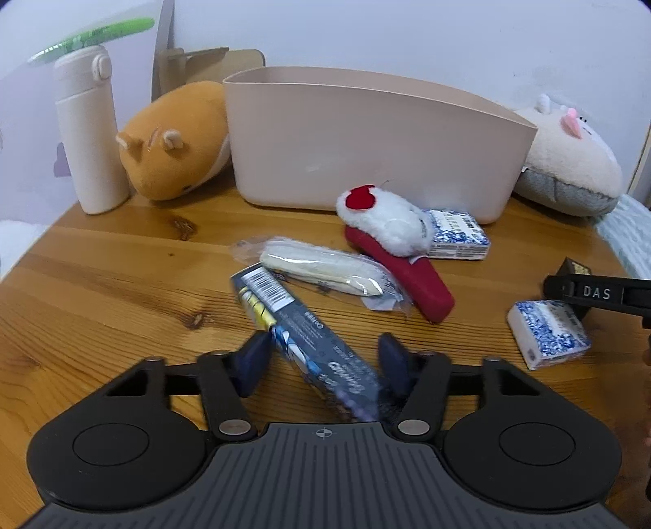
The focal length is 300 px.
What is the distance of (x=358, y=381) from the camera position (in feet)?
0.401

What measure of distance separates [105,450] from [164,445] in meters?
0.015

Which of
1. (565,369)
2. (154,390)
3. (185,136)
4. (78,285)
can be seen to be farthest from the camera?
(185,136)

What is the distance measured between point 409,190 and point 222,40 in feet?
1.659

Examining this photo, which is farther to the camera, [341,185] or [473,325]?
[341,185]

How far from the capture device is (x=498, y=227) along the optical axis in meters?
0.286

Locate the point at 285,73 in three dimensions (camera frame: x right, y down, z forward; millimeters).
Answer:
(-50, -251, 336)

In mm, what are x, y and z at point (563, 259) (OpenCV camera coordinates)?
(263, -7, 256)

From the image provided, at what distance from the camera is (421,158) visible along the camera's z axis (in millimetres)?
222

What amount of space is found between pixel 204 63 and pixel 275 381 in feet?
1.857

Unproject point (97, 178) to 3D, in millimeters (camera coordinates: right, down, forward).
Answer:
(-232, -89, 237)

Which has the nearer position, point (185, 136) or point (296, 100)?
point (296, 100)

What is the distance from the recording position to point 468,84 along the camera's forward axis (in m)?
0.456

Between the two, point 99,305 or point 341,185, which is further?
point 341,185

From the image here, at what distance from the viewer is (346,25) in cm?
41.8

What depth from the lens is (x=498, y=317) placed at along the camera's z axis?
0.192 metres

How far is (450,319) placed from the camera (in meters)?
0.189

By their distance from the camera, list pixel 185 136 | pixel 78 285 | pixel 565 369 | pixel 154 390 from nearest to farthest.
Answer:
1. pixel 154 390
2. pixel 565 369
3. pixel 78 285
4. pixel 185 136

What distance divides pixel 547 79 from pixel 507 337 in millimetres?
585

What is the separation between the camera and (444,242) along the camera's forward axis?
0.223 m

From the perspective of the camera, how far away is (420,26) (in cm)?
40.0

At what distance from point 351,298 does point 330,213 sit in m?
0.103

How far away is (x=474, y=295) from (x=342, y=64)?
480mm
